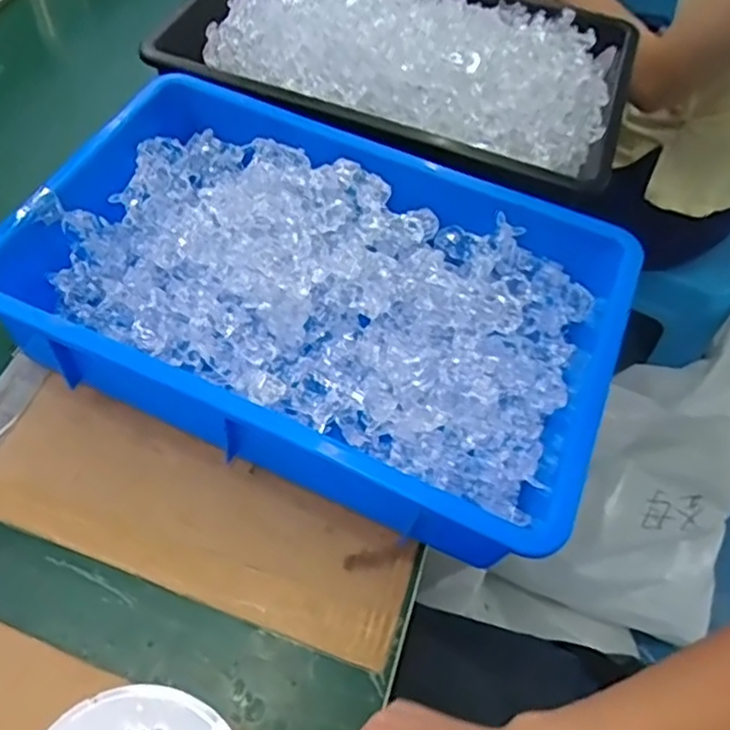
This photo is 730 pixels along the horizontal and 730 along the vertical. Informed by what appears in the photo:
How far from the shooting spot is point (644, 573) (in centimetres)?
108.2

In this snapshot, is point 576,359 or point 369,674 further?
point 576,359

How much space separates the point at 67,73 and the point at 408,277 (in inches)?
29.97

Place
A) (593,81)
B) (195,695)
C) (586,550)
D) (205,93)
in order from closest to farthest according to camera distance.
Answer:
(195,695) < (205,93) < (593,81) < (586,550)

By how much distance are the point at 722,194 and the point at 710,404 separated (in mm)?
287

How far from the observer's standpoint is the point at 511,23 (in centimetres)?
68.8

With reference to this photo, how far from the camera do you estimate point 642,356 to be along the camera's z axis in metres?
1.117

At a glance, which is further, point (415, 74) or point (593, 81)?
point (593, 81)

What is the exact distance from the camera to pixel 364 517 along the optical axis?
0.460 meters

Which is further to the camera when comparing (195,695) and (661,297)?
(661,297)

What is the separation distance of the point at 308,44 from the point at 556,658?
1.841ft

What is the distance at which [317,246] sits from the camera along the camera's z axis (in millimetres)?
499

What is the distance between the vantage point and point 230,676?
395 millimetres

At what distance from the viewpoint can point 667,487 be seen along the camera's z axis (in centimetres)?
105.3

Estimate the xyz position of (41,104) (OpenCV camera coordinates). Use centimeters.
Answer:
(-48.9, -39.4, 98.5)

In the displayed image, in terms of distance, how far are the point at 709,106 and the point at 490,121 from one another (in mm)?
389

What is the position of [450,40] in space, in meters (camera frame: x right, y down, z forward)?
(0.070, -0.273, 0.578)

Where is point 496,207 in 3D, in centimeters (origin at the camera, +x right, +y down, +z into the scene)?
(10.1, -12.2, 53.4)

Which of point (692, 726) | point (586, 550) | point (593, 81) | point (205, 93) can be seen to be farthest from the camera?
point (586, 550)

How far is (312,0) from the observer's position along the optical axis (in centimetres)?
57.8

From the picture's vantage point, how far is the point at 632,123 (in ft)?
3.071

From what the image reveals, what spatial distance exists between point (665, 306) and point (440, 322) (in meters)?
0.697

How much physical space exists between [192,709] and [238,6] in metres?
0.594
